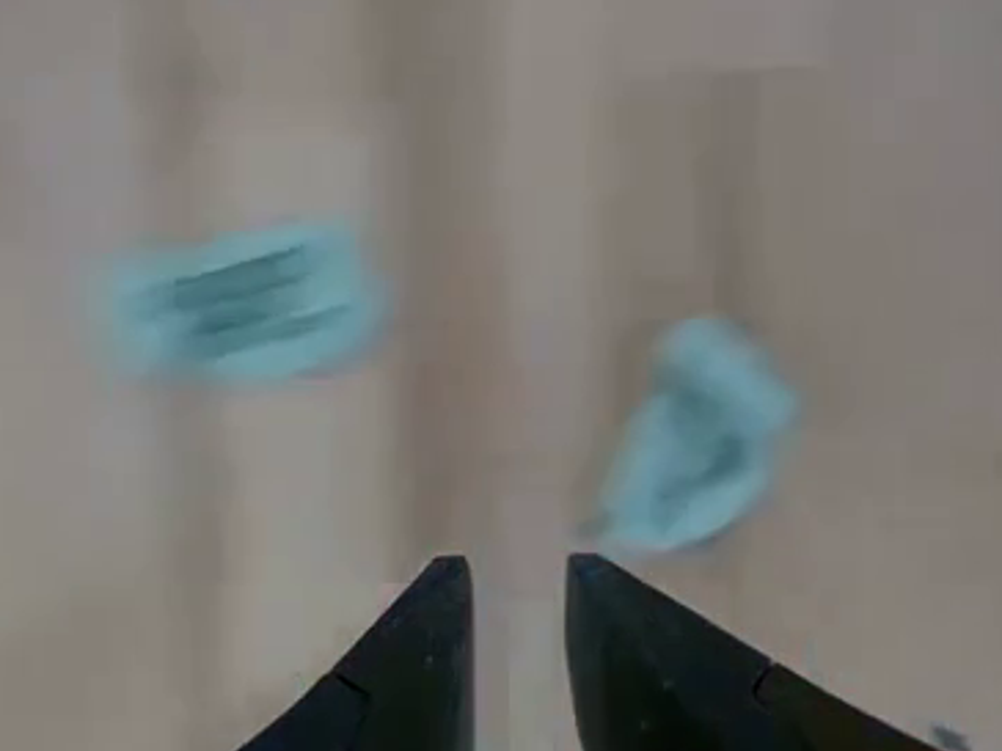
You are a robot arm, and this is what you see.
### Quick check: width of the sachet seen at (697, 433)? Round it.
0.03 m, roughly.

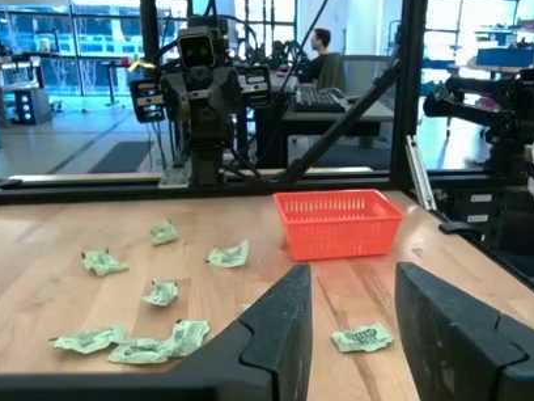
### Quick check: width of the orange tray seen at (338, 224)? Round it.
0.15 m, roughly.

